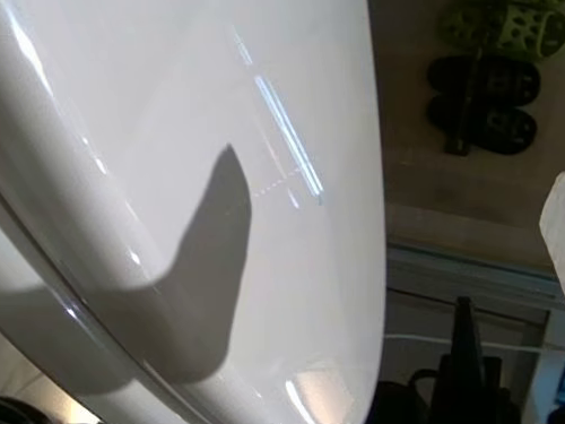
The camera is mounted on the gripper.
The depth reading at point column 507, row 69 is 153 centimeters.
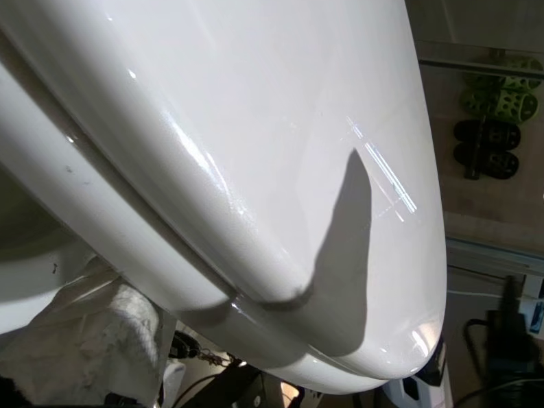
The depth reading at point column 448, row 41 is 145 centimeters.
